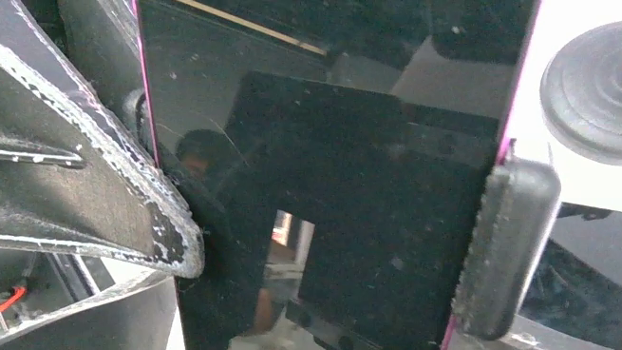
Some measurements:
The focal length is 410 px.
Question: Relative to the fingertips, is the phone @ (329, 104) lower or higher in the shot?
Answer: In the shot, the phone @ (329, 104) appears higher than the fingertips.

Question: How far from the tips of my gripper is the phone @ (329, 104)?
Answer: It's 82 mm.

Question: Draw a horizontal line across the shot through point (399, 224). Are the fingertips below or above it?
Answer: In the shot, the fingertips are below point (399, 224).

